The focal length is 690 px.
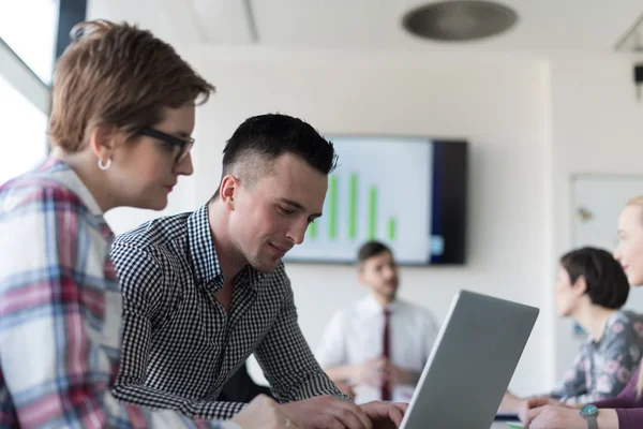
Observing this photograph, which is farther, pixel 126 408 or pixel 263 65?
pixel 263 65

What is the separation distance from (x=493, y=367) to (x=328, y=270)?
3116 mm

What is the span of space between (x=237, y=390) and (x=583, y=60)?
10.9ft

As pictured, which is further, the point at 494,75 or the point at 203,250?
the point at 494,75

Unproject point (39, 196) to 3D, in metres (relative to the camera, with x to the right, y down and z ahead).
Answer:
(-0.39, -0.02, 0.94)

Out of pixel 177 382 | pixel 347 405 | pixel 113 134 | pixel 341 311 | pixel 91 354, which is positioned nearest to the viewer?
pixel 91 354

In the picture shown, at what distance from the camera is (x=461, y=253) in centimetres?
436

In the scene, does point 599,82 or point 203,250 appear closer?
point 203,250

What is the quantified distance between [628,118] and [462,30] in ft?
4.30

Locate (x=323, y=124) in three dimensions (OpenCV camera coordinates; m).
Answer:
(0.01, -0.58, 4.48)

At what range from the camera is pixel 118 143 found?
1078 millimetres

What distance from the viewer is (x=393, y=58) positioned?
4559 millimetres

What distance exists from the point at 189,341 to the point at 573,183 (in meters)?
3.48

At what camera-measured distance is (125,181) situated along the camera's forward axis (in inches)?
42.9

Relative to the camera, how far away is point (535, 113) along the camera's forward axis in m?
4.54

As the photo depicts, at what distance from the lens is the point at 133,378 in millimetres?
1194

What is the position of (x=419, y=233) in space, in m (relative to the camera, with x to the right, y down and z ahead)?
(0.62, 0.12, 4.38)

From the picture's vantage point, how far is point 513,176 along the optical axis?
450 cm

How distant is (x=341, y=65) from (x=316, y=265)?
132 cm

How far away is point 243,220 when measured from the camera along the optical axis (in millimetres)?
1651

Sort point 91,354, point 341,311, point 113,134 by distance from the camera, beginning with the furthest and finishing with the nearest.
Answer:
point 341,311 > point 113,134 > point 91,354

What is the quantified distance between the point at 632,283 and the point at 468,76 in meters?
2.48

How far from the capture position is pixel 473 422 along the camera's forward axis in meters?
1.31
